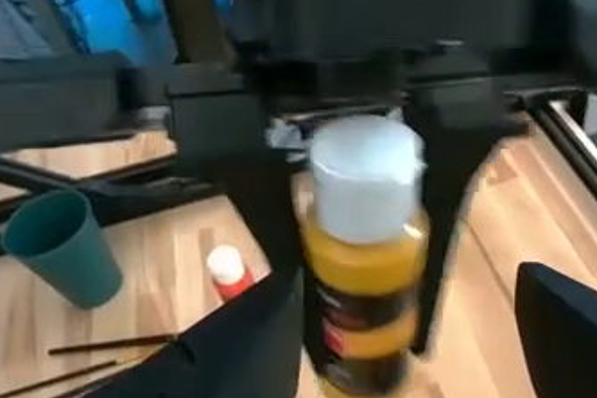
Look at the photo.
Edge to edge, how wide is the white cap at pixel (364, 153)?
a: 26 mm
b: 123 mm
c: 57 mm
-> a: 26 mm
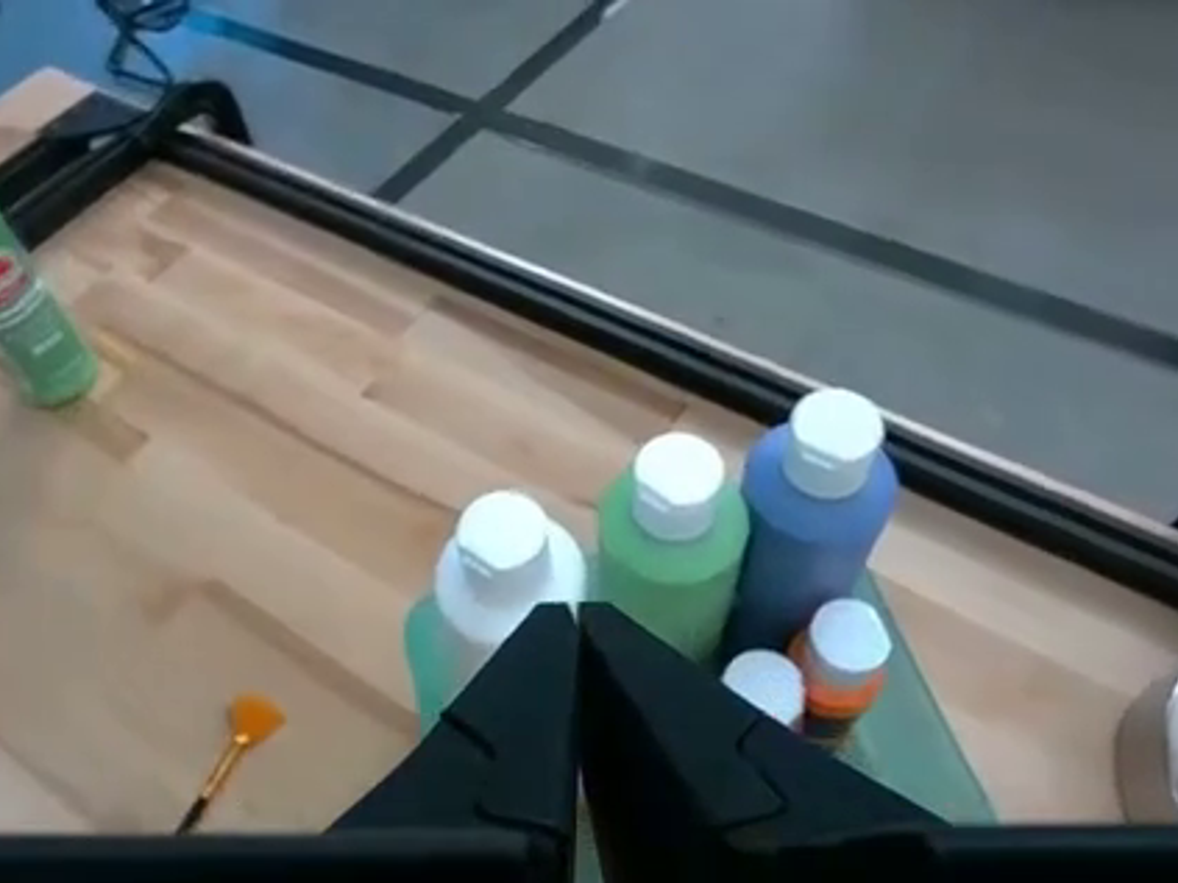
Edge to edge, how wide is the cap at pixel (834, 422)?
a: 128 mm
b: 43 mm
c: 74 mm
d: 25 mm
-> d: 25 mm
